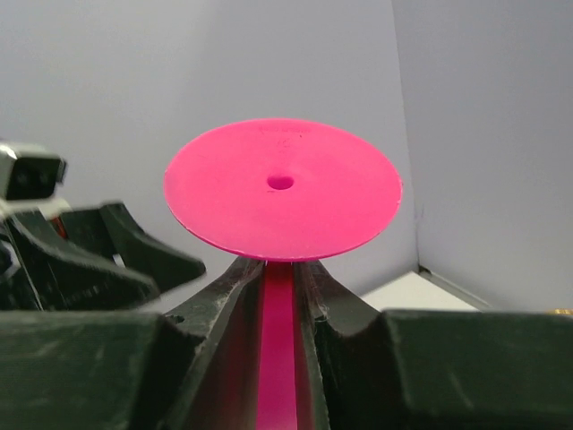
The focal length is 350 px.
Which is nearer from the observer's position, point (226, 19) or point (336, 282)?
point (336, 282)

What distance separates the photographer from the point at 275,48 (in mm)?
649

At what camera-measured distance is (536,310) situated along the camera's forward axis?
2.217ft

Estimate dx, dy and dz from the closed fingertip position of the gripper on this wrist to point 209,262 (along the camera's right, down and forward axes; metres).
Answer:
(-0.149, 0.083, 0.568)

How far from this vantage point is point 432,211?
2.766 feet

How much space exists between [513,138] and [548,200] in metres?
0.117

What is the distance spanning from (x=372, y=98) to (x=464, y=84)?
0.605 feet

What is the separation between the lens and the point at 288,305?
0.114 m

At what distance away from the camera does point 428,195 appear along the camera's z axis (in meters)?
0.839

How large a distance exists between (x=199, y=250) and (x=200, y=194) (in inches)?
24.41

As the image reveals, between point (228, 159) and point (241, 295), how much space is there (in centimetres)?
4.7

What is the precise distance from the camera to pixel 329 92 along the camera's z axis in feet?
2.349

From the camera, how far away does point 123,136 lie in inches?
23.21

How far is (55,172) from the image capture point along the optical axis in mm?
294

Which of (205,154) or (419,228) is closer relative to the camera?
(205,154)

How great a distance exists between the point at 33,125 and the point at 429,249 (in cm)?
88.1

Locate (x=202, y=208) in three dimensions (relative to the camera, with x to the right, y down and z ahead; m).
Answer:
(-0.023, -0.001, 0.100)

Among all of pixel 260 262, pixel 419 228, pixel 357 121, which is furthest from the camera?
pixel 419 228

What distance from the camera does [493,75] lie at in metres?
0.583

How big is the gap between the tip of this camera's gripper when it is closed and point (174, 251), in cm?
17.2

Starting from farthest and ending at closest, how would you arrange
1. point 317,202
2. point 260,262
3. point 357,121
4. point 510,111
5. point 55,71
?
point 357,121 → point 510,111 → point 55,71 → point 260,262 → point 317,202

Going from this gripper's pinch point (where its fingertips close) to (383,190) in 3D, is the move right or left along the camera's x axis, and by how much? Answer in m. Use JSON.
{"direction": "right", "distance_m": 0.033}

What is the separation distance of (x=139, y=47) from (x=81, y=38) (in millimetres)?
83

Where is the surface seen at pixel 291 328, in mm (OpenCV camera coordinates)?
(2, 37, 113)

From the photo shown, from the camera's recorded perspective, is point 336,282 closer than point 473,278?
Yes

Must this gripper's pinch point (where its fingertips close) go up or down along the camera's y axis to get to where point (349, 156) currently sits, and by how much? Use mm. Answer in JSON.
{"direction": "up", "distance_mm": 38}

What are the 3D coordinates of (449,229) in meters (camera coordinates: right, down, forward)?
(0.385, 0.041, 0.814)
